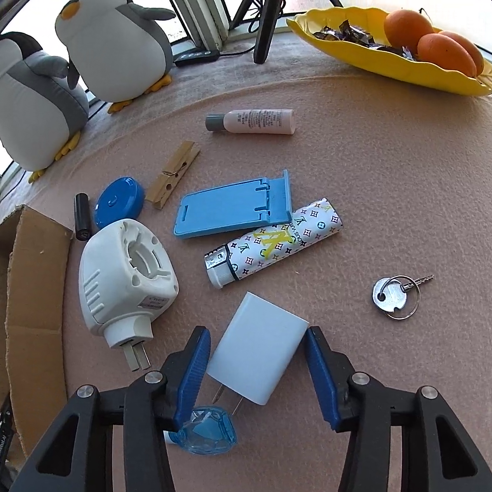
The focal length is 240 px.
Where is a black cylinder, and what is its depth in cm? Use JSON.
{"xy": [81, 200], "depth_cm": 18.3}
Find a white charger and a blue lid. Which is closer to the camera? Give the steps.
White charger: pixel (258, 344), depth ≈ 10.8 cm
Blue lid: pixel (120, 200), depth ≈ 16.5 cm
Comparison: 10.8 < 16.5
Closer to the camera: white charger
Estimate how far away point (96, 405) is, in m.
0.06
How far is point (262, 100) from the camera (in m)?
0.18
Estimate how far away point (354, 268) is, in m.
0.13
